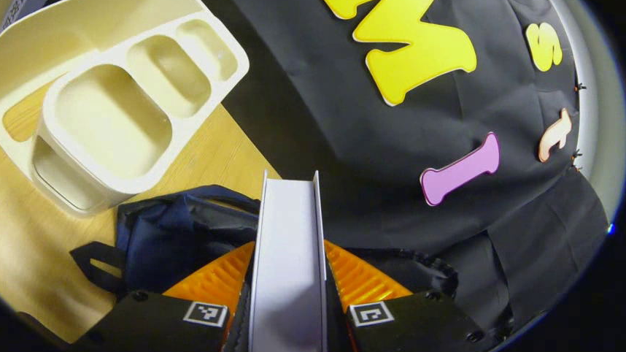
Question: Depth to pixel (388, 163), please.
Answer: Approx. 57.0 centimeters.

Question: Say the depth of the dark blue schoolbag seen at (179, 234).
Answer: Approx. 23.2 centimeters.

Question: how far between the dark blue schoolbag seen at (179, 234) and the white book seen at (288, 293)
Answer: Approx. 19.5 centimeters.

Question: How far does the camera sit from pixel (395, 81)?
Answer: Approx. 44.6 centimeters.

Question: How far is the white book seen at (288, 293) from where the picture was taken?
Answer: Approx. 10.2 centimeters.

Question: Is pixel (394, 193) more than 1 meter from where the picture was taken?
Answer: No.

